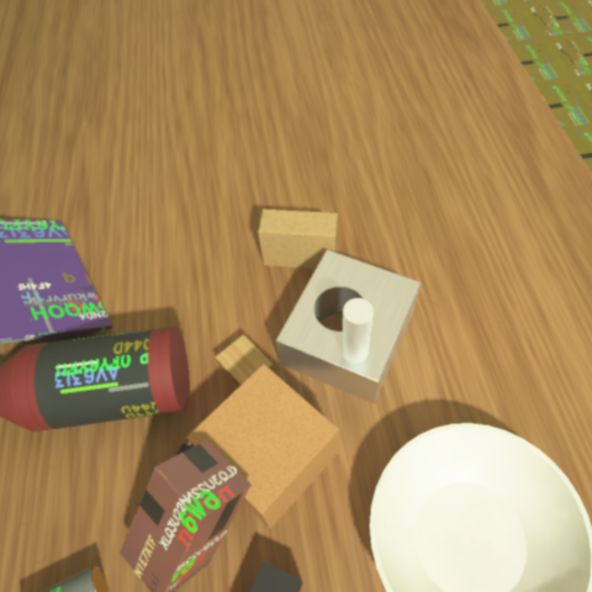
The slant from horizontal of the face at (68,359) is 5°.
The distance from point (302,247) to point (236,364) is 11.5 cm.
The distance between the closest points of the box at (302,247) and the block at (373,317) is 0.9 cm.
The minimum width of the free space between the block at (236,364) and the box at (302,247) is 8.0 cm.
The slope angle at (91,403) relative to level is 58°.
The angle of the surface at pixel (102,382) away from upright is 58°.
